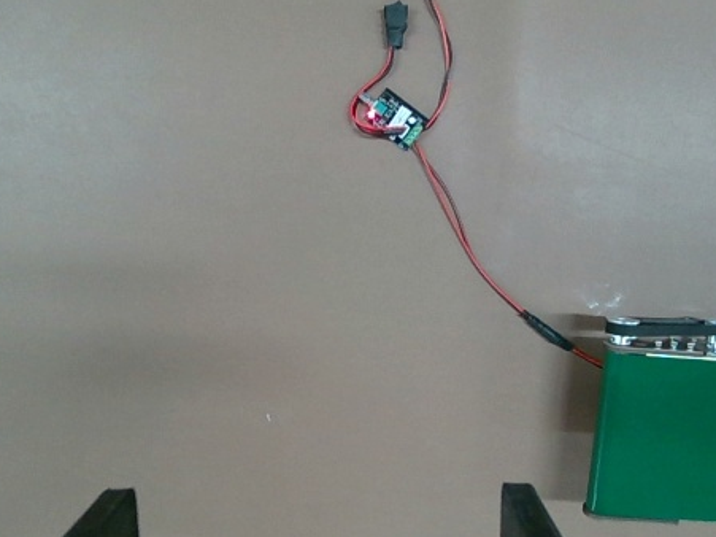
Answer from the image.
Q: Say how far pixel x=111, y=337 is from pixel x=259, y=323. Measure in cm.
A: around 14.3 centimetres
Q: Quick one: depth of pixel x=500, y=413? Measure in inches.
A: around 23.6 inches
